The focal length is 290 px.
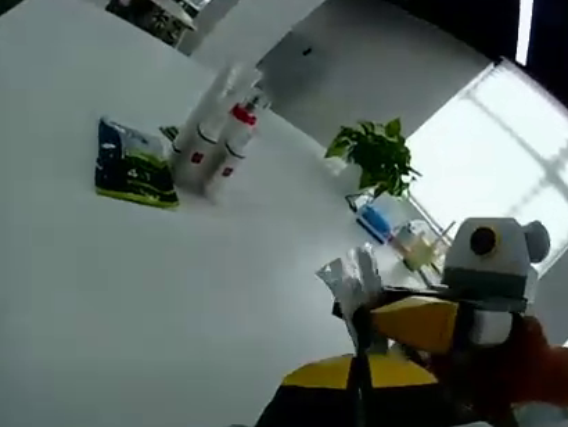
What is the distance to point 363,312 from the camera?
0.14 meters

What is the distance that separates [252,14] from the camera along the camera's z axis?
7.474ft

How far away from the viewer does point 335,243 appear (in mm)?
670

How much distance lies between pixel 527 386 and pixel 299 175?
0.80 m

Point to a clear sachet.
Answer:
(352, 282)

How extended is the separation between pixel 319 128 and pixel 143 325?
2.92m

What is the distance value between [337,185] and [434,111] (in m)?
1.79

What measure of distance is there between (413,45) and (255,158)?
2.78m

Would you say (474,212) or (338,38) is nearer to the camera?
(474,212)

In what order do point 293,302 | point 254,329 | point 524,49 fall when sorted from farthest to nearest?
1. point 524,49
2. point 293,302
3. point 254,329

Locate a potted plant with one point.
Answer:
(378,151)

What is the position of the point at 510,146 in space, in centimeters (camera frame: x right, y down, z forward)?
(190.6, -61.3, 191.8)

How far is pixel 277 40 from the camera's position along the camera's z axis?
261.6 cm

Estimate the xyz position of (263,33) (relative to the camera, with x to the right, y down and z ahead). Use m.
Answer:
(-0.294, -1.734, 2.489)

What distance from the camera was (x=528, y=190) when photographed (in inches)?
70.66

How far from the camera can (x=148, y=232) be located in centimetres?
28.9

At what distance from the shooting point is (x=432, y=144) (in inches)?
91.88

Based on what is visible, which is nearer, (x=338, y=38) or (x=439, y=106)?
(x=439, y=106)

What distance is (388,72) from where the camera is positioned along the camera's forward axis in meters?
2.60

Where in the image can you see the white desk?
(79,300)
